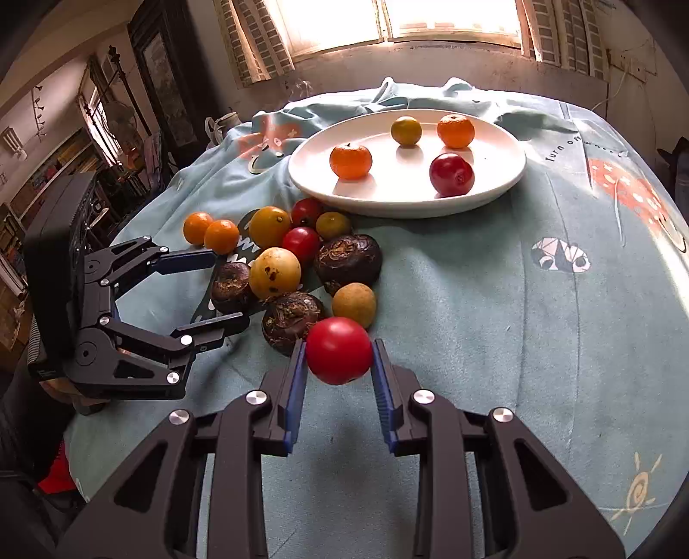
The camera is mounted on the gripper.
What's the distance to the spot at (246, 300) from the camera position?
18.8 centimetres.
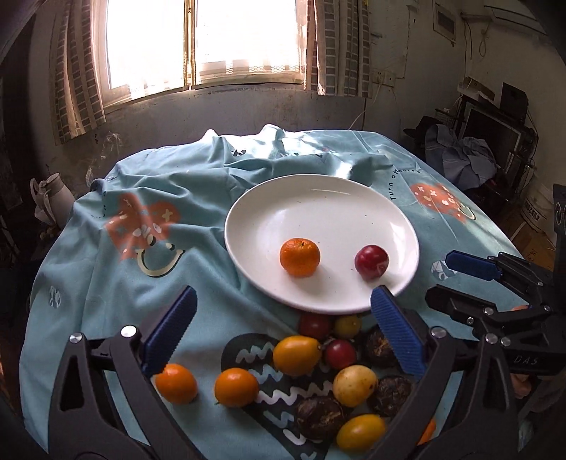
What's the distance to the spot at (302, 130) from the camera position?
108.0 centimetres.
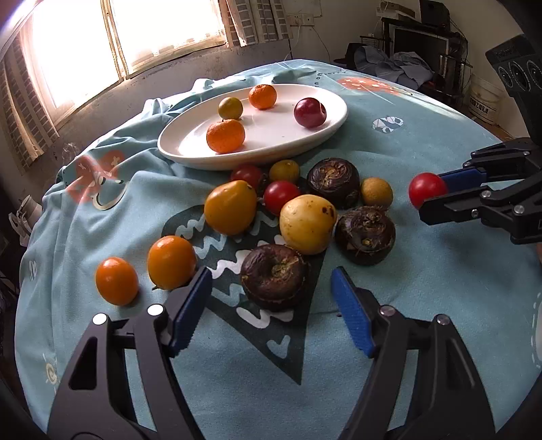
What's the distance to the spot at (134, 160) from the camera position?
24.3 centimetres.
